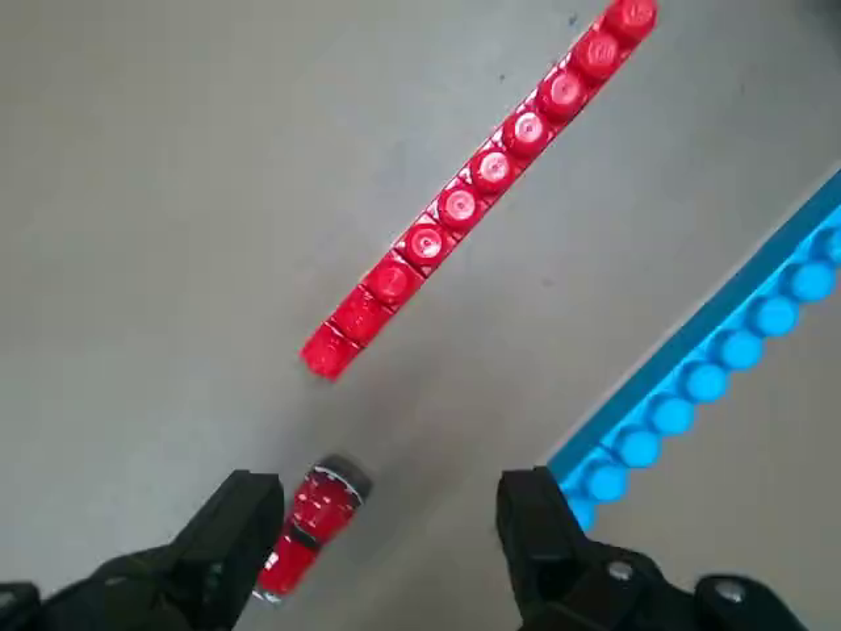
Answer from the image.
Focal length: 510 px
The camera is 0.373 metres above the work surface.
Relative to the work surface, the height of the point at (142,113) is 0.000 metres.
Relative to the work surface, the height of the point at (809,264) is 0.046 metres.
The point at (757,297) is 0.037 metres above the work surface.
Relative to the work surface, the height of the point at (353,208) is 0.000 metres.
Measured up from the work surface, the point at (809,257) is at 0.039 metres.
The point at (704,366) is 0.046 metres above the work surface.
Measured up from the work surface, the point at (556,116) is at 0.046 metres.
